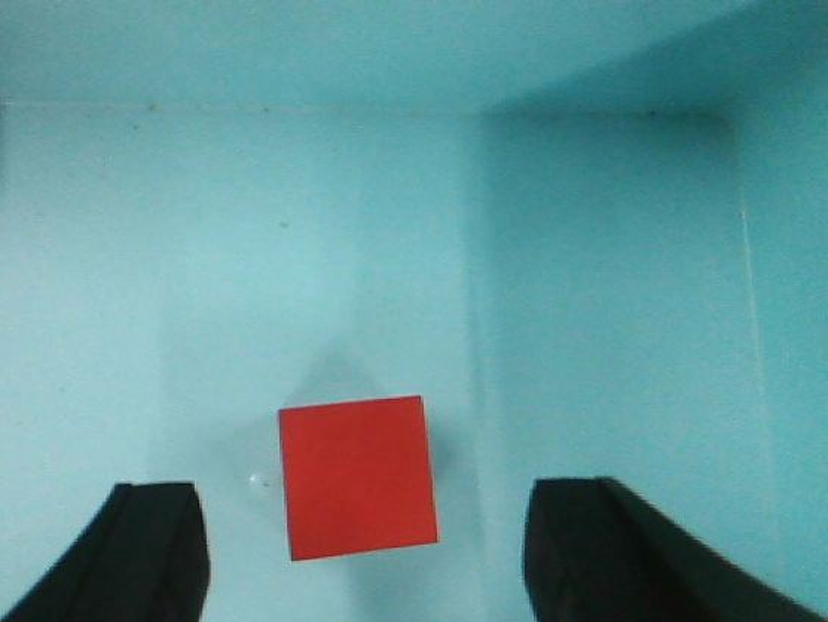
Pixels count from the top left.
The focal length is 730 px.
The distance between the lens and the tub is 0.234 m.
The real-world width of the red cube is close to 0.035 m.
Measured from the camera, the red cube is 0.172 m away.
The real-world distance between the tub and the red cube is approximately 0.111 m.
